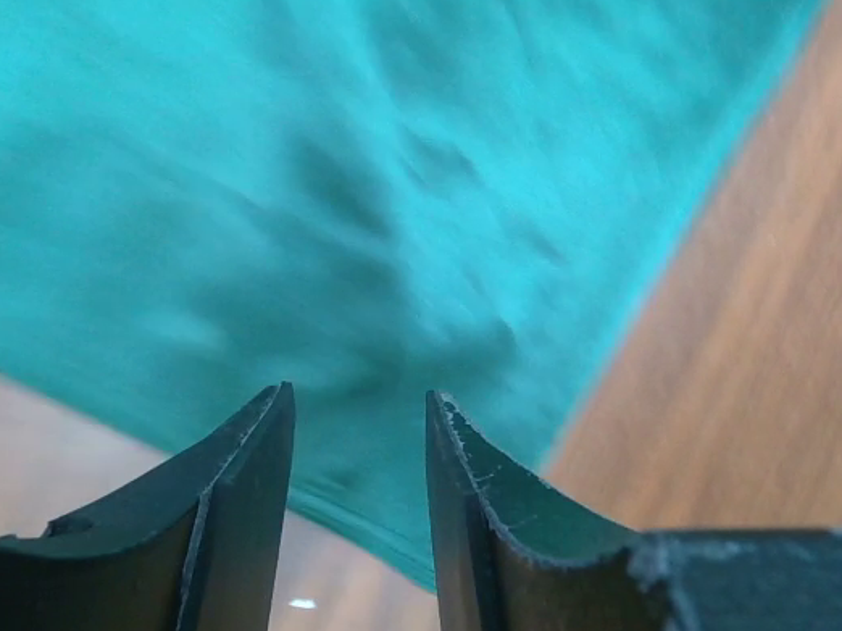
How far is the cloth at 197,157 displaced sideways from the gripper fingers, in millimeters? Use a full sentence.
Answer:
The lateral offset of the cloth at 197,157 from the gripper fingertips is 47 mm to the left.
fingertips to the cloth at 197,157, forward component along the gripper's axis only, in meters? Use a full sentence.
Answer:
Along the tool axis, the cloth at 197,157 sits beyond the tool tip by 0.068 m.
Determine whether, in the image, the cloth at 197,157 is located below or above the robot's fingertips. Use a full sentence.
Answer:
The cloth at 197,157 appears above the robot's fingertips in the image.
